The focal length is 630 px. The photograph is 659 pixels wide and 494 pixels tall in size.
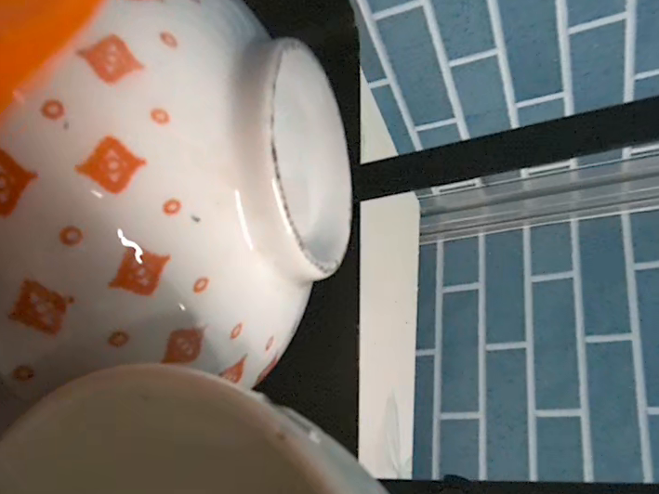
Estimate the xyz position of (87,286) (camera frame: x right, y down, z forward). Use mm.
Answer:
(-45, 7, 110)

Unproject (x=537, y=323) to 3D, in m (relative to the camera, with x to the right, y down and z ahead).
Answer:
(0.186, 0.072, 0.622)

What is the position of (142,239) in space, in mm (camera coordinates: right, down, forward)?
(-34, -1, 112)

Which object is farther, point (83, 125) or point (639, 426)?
point (639, 426)

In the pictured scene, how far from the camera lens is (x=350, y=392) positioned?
0.653 ft

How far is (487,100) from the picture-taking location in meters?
0.580

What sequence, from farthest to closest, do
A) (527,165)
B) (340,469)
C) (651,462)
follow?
(651,462) → (527,165) → (340,469)

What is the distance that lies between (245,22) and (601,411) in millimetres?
519

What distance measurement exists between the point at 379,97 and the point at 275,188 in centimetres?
46.7

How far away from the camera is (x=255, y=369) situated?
0.140 m

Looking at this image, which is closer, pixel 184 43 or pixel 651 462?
pixel 184 43

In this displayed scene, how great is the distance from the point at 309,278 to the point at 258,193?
0.084ft

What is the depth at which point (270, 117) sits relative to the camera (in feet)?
0.417

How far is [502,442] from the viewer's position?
0.581 metres

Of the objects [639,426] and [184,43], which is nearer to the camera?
[184,43]

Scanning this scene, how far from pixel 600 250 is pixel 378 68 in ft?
0.865

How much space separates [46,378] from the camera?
0.118 m

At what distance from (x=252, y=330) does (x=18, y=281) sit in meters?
0.048

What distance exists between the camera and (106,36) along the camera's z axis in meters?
0.117

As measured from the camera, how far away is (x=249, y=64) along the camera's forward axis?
0.134 meters

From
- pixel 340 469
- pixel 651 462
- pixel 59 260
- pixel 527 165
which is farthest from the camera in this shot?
pixel 651 462

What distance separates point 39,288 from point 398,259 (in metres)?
0.456

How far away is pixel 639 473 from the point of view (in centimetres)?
53.2
